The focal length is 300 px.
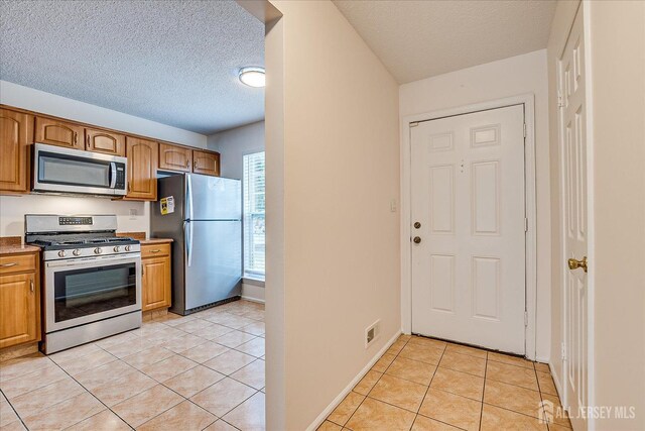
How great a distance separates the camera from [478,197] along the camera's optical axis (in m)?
2.60

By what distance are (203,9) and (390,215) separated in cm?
206

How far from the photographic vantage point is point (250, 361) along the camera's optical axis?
8.07 feet

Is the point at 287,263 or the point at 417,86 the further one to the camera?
the point at 417,86

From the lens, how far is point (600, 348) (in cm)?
113

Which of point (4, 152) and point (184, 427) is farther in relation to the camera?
point (4, 152)

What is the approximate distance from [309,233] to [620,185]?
122 centimetres

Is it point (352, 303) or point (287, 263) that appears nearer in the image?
point (287, 263)

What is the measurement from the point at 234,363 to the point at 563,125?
2789 mm

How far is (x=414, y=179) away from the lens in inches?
114

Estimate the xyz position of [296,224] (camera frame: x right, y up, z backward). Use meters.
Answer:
(-0.13, -0.05, -1.52)

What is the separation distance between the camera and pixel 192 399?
6.38ft

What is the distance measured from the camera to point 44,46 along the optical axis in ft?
7.56

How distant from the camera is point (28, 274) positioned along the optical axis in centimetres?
259

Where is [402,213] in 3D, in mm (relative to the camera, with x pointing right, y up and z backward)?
(778, 20, -2939)

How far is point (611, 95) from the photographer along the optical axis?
1.02m

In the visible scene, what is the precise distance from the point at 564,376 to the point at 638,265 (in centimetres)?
131

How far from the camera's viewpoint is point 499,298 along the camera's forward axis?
2.53 metres

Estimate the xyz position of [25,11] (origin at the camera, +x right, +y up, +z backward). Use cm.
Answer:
(-189, 130, -193)

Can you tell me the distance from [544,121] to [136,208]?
445 centimetres

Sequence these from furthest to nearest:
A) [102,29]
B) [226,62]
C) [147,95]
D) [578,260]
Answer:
[147,95]
[226,62]
[102,29]
[578,260]

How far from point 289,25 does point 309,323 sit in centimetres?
152

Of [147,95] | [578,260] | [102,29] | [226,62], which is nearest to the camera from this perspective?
[578,260]
